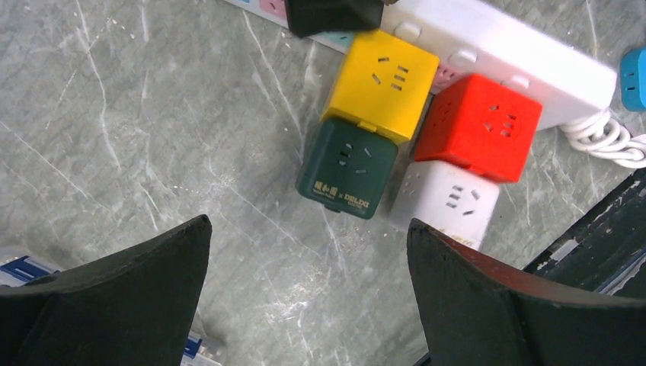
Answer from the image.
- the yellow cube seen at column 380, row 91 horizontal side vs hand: right
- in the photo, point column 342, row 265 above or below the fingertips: below
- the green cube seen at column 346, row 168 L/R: right
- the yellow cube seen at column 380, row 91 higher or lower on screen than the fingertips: higher
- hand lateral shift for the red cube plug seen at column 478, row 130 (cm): right 11.1
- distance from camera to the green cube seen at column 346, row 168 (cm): 22.1
